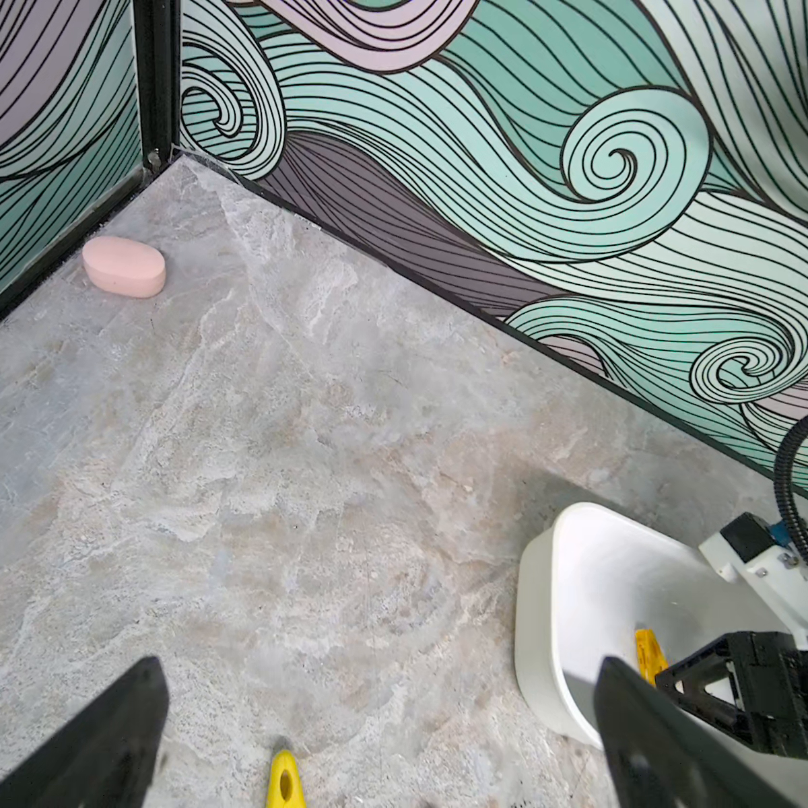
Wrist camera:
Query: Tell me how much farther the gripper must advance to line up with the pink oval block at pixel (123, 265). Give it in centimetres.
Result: 31.5
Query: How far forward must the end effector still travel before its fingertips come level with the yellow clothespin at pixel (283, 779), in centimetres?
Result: 8.5
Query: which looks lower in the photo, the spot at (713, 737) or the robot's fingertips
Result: the spot at (713, 737)
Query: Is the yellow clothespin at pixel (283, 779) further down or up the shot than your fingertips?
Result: down
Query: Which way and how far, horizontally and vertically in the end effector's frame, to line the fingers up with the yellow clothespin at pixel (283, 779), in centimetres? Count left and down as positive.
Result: 5.8, 21.5
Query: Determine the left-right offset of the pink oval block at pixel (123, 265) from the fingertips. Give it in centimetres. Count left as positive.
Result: 20.9
